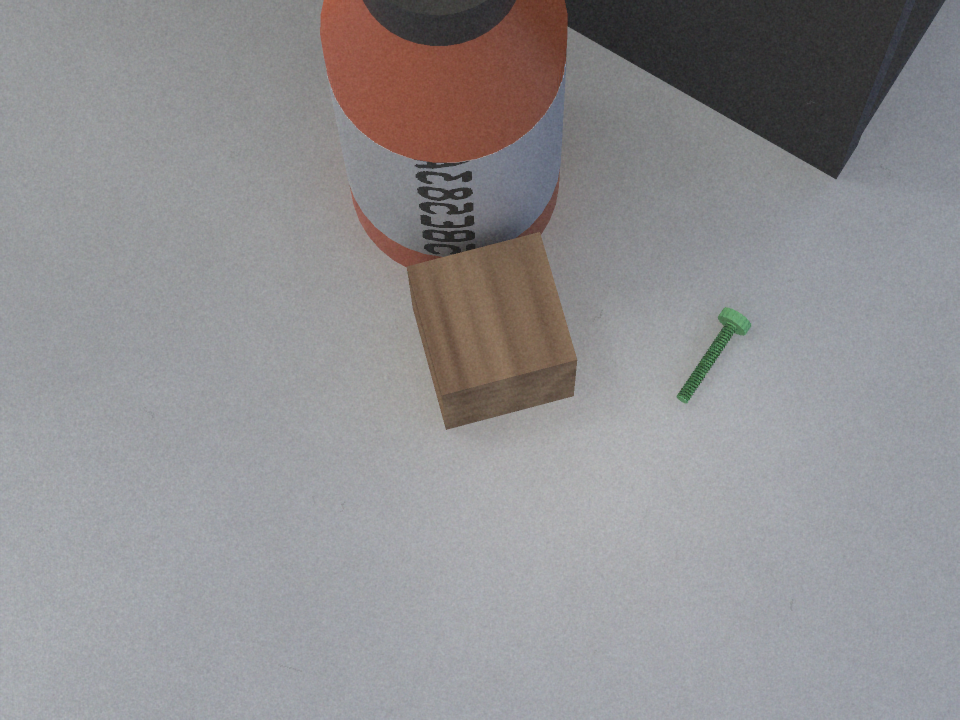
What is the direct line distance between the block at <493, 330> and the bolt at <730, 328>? Approximately 0.057 m
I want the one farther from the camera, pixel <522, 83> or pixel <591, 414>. Pixel <591, 414>
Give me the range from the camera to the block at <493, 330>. Approximately 0.464 m
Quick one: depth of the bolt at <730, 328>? Approximately 0.488 m
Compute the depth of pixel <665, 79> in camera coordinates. Approximately 0.508 m
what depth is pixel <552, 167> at Approximately 0.468 m
